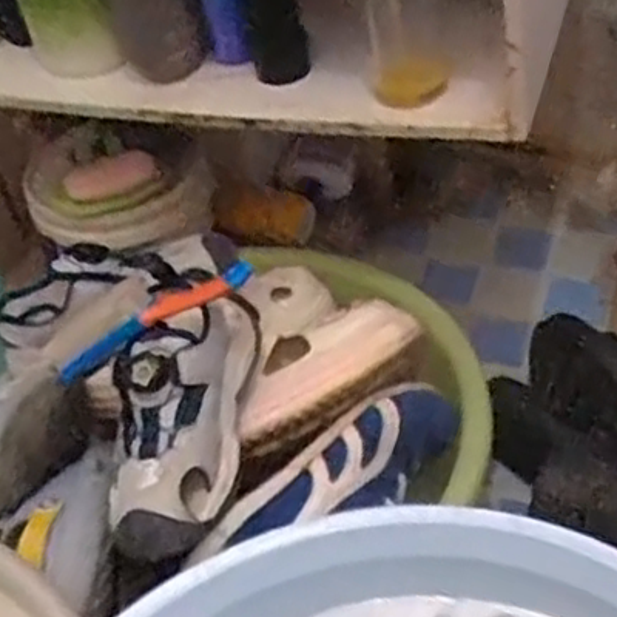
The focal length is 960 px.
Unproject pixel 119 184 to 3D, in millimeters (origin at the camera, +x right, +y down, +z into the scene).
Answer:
(-183, -124, 981)

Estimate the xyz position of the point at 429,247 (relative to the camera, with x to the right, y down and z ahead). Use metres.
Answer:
(0.146, -0.074, 1.150)

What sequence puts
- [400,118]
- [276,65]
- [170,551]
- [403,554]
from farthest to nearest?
[276,65], [400,118], [170,551], [403,554]

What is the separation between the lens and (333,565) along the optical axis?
504 mm

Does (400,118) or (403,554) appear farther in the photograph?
(400,118)

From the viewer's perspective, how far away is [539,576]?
48.5 cm

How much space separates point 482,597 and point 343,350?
0.881 ft

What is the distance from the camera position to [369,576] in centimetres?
50.8

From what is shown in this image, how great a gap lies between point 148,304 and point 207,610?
0.240m

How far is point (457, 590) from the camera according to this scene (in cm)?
50.8

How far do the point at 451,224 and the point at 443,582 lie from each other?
691 mm

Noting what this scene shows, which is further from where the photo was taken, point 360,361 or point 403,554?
point 360,361

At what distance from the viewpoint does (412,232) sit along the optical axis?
1158 mm

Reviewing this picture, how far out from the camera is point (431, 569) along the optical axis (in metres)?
0.504

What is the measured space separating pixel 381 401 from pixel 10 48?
467 millimetres

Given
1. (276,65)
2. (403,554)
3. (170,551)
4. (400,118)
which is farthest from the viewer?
(276,65)

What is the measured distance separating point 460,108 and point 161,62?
0.285 m

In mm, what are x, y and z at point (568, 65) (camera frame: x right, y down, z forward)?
(311, -291, 1111)

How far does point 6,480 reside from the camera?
70.6 centimetres

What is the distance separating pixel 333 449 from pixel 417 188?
0.536m

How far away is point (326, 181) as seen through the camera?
1174mm

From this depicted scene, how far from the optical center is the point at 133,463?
66.1cm
